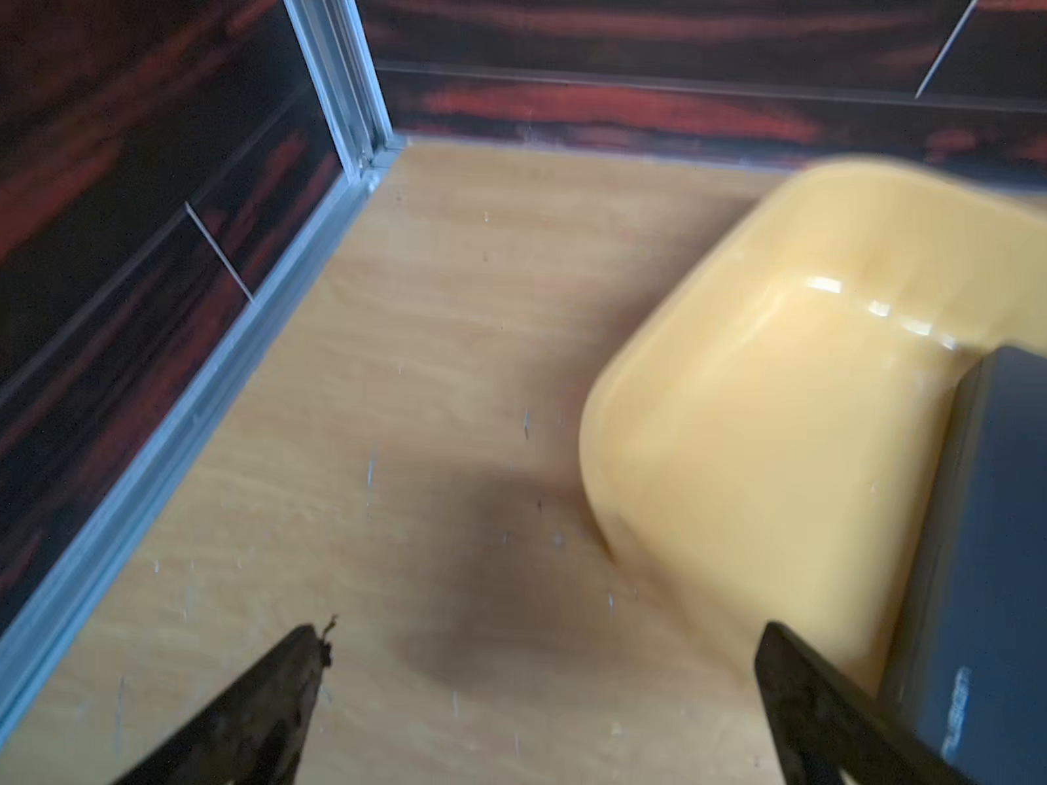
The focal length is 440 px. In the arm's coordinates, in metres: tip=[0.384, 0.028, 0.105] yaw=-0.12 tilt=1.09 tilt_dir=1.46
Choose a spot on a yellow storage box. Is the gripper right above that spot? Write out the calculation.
Yellow storage box: pixel (735, 420)
Where the gripper would land: (535, 685)
Error right in the picture ≈ 0.103 m
Error up in the picture ≈ 0.106 m
Picture right, in the arm's axes = (cos(yaw), sin(yaw)) = (cos(-0.12), sin(-0.12)) = (0.993, -0.120)
Picture up, in the arm's axes = (-sin(yaw), cos(yaw)) = (0.120, 0.993)
Move = error right × picture right + error up × picture up = 0.103 × (0.993, -0.120) + 0.106 × (0.120, 0.993) = (0.115, 0.093) m
New position = tip + move = (0.384, 0.028) + (0.115, 0.093) = (0.499, 0.121) m
Length of the move = √(0.115² + 0.093²) = 0.148 m
Lined up (within 0.02 m)? 0.148 ≥ 0.02, so no
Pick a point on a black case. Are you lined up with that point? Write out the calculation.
Black case: pixel (1027, 543)
Where the gripper would land: (535, 685)
Error right in the picture ≈ 0.190 m
Error up in the picture ≈ 0.040 m
Picture right, in the arm's axes = (cos(yaw), sin(yaw)) = (cos(-0.12), sin(-0.12)) = (0.993, -0.120)
Picture up, in the arm's axes = (-sin(yaw), cos(yaw)) = (0.120, 0.993)
Move = error right × picture right + error up × picture up = 0.190 × (0.993, -0.120) + 0.040 × (0.120, 0.993) = (0.193, 0.017) m
New position = tip + move = (0.384, 0.028) + (0.193, 0.017) = (0.577, 0.045) m
Length of the move = √(0.193² + 0.017²) = 0.194 m
Lined up (within 0.02 m)? 0.194 ≥ 0.02, so no
